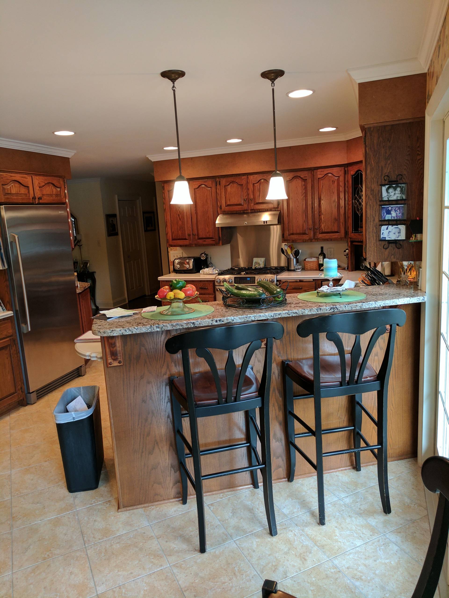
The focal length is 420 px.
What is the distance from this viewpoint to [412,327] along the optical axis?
253cm

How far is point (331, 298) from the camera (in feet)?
8.05

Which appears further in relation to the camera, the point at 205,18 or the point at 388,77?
the point at 388,77

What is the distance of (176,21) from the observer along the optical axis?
1.76 metres

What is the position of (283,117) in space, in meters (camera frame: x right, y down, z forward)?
(0.50, -1.56, 3.64)

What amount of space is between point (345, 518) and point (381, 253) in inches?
64.4

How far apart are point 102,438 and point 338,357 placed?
5.97 feet

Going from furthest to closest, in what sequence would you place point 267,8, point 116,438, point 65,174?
point 65,174
point 116,438
point 267,8

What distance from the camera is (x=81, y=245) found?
25.6 feet

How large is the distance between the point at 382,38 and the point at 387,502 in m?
2.33

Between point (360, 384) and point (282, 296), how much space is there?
0.63 meters

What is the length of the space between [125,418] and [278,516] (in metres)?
0.97

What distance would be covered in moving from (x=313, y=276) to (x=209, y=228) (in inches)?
59.3

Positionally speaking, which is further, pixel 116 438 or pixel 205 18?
pixel 116 438

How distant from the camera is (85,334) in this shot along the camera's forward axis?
2.63 m

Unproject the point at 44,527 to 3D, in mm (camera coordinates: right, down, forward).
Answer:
(-968, 1231, 2279)

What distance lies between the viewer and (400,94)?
258 centimetres

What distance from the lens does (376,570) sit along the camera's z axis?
1.84 metres

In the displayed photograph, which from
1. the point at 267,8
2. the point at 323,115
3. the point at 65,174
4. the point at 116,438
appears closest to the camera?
the point at 267,8

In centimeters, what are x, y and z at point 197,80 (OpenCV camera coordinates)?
(-16, -129, 251)

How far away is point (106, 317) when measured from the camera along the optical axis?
2.37m

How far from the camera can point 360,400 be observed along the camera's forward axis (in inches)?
98.2
